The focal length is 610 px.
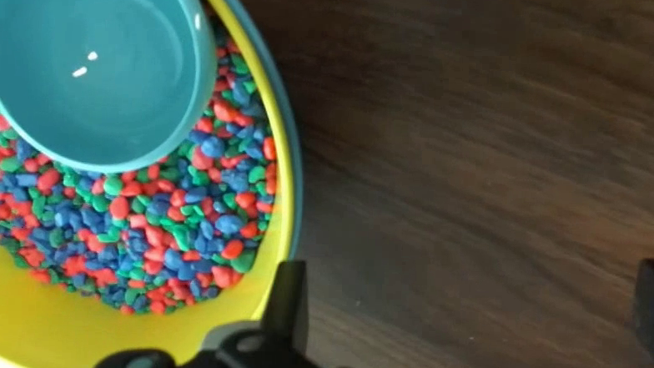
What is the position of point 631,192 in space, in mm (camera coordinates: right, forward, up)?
(112, 219, -3)

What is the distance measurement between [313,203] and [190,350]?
0.076 m

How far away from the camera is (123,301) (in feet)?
0.806

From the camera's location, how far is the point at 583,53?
207mm

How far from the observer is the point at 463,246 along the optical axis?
0.246 meters

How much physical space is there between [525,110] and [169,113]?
124mm

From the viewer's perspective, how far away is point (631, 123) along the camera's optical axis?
0.211 metres

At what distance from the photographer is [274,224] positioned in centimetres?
20.9

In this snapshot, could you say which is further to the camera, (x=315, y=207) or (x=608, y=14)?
(x=315, y=207)

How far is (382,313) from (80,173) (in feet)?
0.445

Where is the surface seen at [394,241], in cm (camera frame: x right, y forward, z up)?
(2.8, 25.4, -2.4)

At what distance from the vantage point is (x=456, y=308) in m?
0.257

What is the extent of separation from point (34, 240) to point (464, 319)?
177 mm

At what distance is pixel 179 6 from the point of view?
163 mm

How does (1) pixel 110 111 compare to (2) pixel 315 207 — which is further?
(2) pixel 315 207

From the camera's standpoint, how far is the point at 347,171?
0.814 ft

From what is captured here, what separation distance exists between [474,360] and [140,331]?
14.1 cm

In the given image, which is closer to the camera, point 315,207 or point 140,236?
point 140,236

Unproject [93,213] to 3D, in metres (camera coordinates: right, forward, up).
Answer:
(-0.086, 0.231, -0.011)

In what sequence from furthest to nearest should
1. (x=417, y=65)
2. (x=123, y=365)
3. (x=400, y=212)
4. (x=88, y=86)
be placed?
(x=400, y=212)
(x=417, y=65)
(x=88, y=86)
(x=123, y=365)

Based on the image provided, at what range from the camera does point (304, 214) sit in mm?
261

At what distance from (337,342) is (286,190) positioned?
0.123 m

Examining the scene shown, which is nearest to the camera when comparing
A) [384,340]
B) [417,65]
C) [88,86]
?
[88,86]
